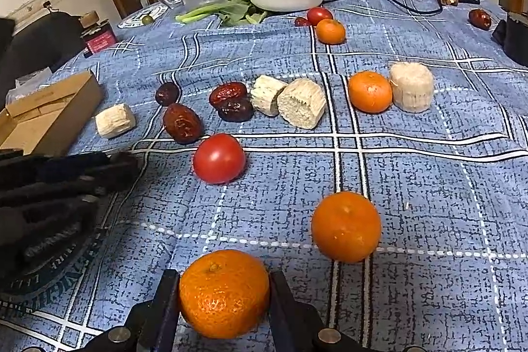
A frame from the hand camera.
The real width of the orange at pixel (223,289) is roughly 1.3 inches.
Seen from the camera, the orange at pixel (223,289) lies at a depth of 3.9 inches.
